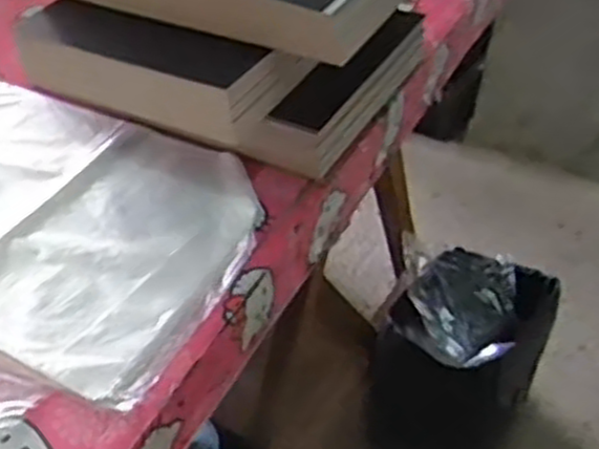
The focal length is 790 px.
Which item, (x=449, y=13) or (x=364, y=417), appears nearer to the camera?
(x=449, y=13)

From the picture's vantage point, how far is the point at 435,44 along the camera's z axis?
3.219 ft

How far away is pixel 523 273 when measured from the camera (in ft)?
4.702

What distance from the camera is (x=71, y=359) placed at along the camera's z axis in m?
0.598

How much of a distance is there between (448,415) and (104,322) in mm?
979

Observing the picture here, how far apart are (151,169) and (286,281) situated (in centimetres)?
18.5

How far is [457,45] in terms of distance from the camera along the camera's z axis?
40.60 inches

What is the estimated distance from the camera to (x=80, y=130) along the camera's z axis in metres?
0.832

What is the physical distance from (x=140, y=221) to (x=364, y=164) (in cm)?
24.5

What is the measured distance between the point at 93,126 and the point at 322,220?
270 mm

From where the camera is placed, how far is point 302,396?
139.9cm

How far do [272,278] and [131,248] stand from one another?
13.0cm

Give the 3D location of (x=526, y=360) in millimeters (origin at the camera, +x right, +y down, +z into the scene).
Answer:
(371, 229, 1373)

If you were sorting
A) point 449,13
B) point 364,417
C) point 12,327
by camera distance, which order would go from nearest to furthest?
point 12,327 < point 449,13 < point 364,417

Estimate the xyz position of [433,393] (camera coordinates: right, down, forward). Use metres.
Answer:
(0.237, 0.307, 1.454)

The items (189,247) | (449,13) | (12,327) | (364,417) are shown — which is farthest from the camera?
(364,417)

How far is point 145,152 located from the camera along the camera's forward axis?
807 millimetres

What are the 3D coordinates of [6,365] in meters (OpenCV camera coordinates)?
(-0.230, 0.111, 0.588)

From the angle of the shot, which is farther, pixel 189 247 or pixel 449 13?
pixel 449 13

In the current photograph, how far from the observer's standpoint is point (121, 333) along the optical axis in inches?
24.54

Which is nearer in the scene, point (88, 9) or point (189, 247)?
point (189, 247)

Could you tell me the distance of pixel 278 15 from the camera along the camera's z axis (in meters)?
0.681

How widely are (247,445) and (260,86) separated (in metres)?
0.637
